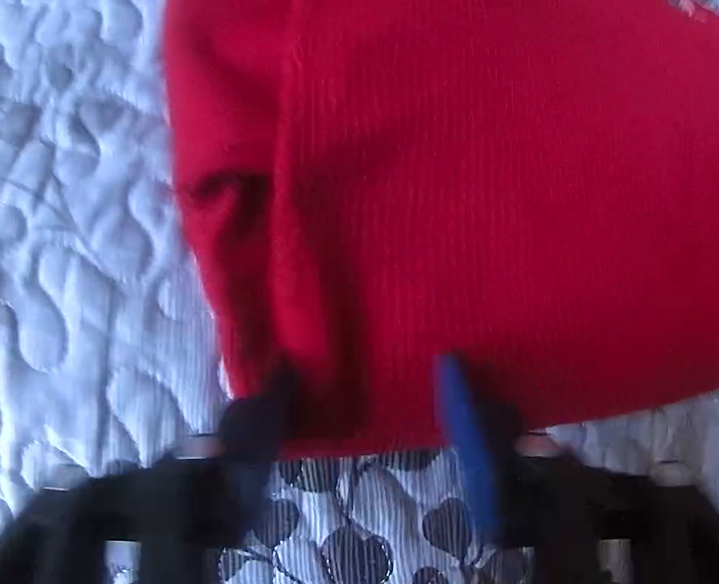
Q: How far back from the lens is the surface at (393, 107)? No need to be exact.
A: Looks like 14 centimeters.
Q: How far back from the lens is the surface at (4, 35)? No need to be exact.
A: Looks like 13 centimeters.
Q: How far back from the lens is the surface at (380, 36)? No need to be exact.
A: Looks like 14 centimeters.
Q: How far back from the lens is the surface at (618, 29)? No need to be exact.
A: Looks like 18 centimeters.
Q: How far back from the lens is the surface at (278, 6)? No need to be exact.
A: Looks like 15 centimeters.
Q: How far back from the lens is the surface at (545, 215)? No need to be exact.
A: Looks like 15 centimeters.
